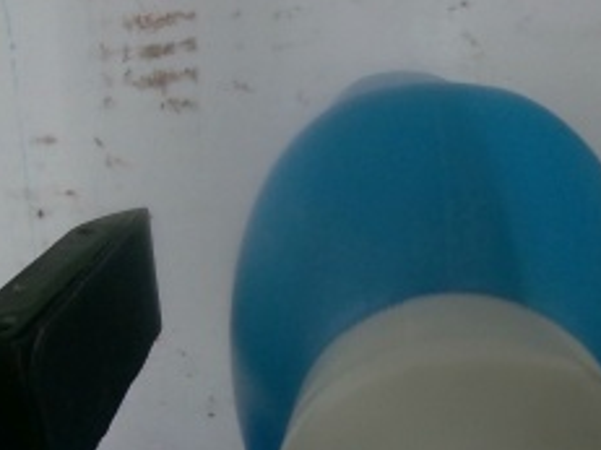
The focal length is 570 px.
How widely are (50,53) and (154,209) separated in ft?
0.24

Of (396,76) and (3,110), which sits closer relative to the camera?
(396,76)

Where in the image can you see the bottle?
[430, 230]

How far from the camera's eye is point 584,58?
0.20 m

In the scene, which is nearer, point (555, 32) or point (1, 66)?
point (555, 32)

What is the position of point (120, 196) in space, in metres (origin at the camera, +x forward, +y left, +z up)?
(0.234, 0.073, 0.012)

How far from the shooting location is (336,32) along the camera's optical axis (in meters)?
0.21

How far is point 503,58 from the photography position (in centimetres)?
20.5

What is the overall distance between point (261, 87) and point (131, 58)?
5.2cm

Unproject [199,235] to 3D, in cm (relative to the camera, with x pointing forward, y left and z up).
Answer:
(23.4, 4.1, -0.4)

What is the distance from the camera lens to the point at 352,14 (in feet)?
0.68

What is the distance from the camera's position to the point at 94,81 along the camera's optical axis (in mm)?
224

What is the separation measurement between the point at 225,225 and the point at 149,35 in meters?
0.08

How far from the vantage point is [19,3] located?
0.22 metres

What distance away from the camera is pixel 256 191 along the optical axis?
22.7cm

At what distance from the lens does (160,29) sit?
8.52 inches

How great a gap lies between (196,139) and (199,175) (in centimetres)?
1.5

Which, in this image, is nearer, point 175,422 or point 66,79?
point 66,79
